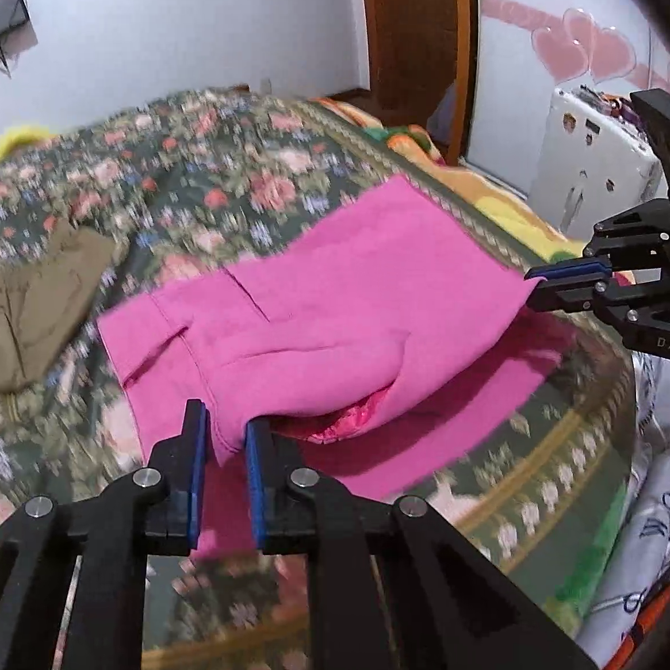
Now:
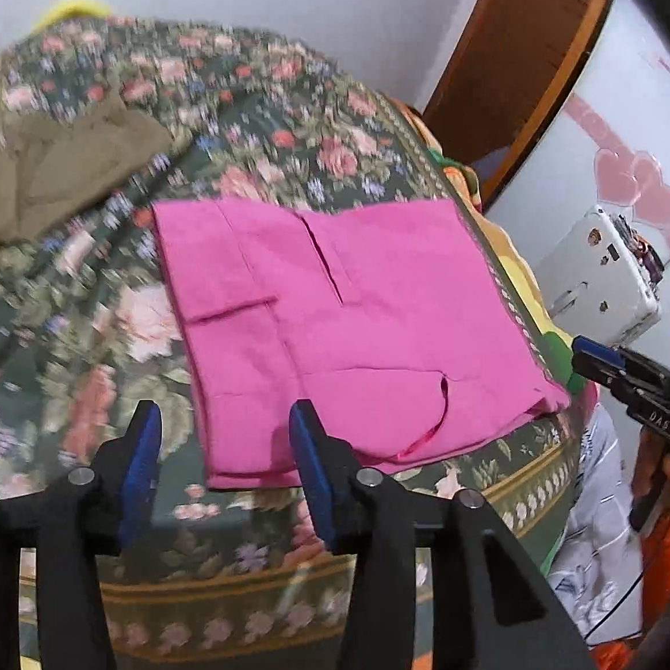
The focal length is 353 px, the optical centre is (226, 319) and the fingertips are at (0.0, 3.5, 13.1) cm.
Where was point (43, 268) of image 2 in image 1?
[50, 403]
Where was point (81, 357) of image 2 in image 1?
[93, 473]
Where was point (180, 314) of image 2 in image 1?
[138, 425]
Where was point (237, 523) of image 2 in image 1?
[226, 588]
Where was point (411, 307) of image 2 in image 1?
[368, 314]
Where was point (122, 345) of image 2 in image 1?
[110, 460]
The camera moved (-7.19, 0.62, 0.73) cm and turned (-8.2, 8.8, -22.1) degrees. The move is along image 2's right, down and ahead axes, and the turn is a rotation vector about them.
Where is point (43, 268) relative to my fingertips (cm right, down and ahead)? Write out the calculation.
Match in image 1: (50, 403)
Lens distortion: too large to triangulate
Estimated depth: about 30.3 cm
Right of the camera: about -17.5 cm
Down from the camera: about -4.9 cm
Offset = (right, down, depth) - fingertips = (-17.5, -4.9, 30.3) - (0.0, 3.5, 13.1) = (-17.5, -8.4, 17.2) cm
Would closing now pinch that exact spot? no
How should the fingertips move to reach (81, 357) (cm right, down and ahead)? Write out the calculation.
Match in image 1: (93, 473)
Lens distortion: too large to triangulate
Estimated depth: about 23.0 cm
Right of the camera: about -10.1 cm
Down from the camera: about 2.6 cm
Offset = (right, down, depth) - fingertips = (-10.1, 2.6, 23.0) - (0.0, 3.5, 13.1) = (-10.1, -0.9, 9.9) cm
Would closing now pinch that exact spot? no
